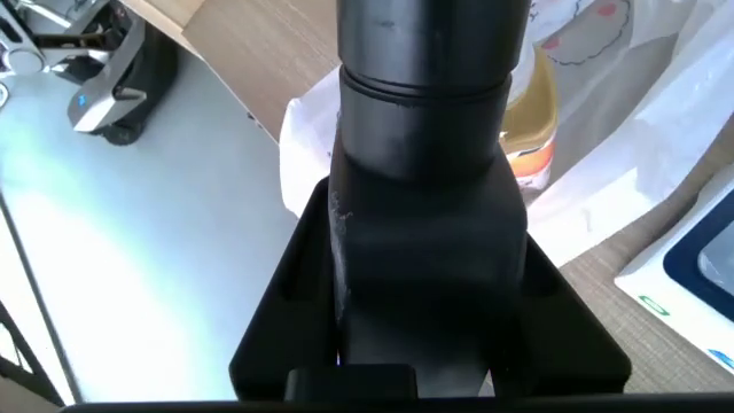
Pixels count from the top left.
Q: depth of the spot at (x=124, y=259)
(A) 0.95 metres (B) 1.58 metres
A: B
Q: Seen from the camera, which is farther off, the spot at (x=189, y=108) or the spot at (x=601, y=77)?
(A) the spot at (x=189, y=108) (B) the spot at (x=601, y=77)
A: A
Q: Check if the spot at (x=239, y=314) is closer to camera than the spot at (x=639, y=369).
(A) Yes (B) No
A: B
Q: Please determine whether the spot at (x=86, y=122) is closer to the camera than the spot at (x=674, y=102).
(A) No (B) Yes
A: A
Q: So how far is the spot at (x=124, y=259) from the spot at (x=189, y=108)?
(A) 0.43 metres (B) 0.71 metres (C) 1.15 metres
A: B
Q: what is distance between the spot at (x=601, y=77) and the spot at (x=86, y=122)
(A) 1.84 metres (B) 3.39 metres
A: A
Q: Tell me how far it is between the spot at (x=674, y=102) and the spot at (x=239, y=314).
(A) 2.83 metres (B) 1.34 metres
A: B
